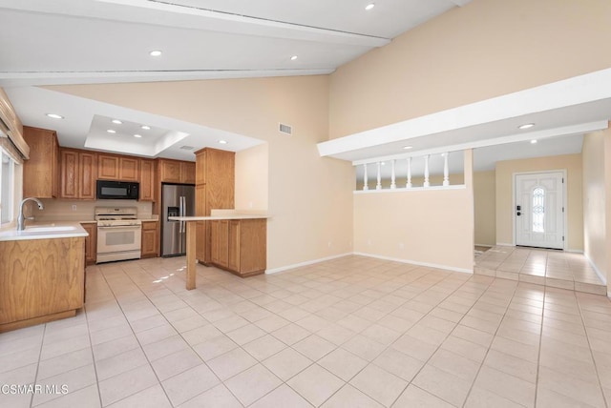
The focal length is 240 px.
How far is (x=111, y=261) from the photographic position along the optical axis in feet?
17.8

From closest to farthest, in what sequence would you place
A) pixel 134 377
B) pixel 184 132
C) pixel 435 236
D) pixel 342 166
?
pixel 134 377 < pixel 184 132 < pixel 435 236 < pixel 342 166

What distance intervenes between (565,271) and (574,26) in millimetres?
3770

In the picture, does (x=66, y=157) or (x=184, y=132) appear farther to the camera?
(x=66, y=157)

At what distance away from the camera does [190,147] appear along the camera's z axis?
195 inches

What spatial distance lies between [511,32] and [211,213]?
19.0ft

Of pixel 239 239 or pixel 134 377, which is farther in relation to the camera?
pixel 239 239

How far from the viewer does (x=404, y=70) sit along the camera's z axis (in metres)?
4.73

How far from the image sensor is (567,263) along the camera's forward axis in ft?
15.8

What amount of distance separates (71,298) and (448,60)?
6293 mm

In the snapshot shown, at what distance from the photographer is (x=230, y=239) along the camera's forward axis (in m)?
4.54

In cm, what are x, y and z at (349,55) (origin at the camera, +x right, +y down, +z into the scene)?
(94, -315, 520)

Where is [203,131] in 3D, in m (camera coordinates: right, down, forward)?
(-1.64, -1.18, 3.95)

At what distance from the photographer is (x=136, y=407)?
4.88 feet

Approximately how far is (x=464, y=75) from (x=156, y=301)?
5714 millimetres

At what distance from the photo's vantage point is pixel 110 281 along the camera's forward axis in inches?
160

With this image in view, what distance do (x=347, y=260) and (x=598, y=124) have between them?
14.7 ft

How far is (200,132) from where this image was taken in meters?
3.99

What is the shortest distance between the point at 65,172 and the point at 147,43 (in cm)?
455

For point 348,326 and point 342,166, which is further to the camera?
point 342,166

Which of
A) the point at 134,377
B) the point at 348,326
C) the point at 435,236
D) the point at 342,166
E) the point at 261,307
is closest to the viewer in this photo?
the point at 134,377

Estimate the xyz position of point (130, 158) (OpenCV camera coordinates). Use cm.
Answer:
(-421, -109, 589)

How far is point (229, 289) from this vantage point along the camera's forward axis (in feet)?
12.2
